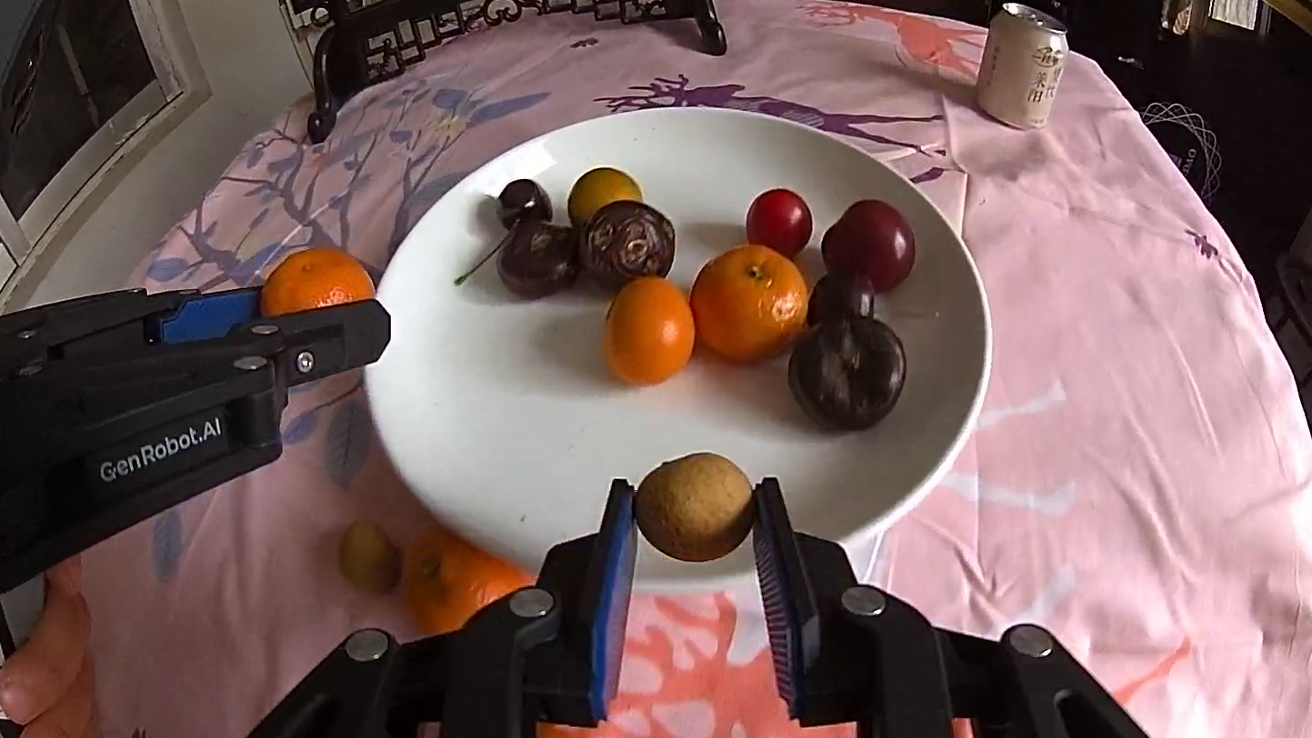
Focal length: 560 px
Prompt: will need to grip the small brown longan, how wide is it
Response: 2.4 centimetres wide.

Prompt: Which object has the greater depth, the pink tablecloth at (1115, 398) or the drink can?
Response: That's the drink can.

